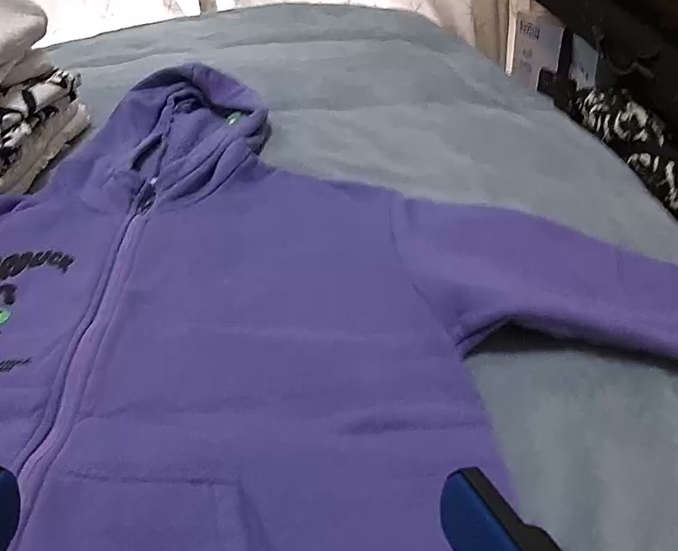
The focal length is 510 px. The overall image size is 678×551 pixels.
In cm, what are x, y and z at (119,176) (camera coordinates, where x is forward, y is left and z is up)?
(47.9, 22.1, 10.6)

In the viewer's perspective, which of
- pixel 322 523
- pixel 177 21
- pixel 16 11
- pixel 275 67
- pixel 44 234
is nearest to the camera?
pixel 322 523

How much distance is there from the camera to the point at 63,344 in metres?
0.312

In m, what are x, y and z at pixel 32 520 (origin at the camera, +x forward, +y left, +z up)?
(0.197, 0.149, -0.123)

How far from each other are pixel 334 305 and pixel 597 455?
0.203 m

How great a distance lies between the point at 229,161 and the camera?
49.5 centimetres

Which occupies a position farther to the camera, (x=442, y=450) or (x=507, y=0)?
(x=507, y=0)

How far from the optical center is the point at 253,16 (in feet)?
3.656

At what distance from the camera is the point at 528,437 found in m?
0.273

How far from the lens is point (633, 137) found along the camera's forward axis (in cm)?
81.4

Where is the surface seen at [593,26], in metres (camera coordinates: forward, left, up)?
(0.889, -0.571, 0.528)

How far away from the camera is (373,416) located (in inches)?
10.87

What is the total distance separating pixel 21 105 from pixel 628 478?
2.187 ft

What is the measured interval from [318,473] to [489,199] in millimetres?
341

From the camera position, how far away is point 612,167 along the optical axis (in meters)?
0.571

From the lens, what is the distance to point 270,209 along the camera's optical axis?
0.449m

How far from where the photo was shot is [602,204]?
0.495 m

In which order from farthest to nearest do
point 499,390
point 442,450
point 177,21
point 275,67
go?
point 177,21, point 275,67, point 499,390, point 442,450

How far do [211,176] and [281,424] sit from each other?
30.1cm

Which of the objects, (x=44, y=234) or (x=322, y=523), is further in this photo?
(x=44, y=234)

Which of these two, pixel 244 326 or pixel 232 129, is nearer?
pixel 244 326

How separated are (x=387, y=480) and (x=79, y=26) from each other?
57.54 inches

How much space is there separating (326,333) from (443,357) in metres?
0.079
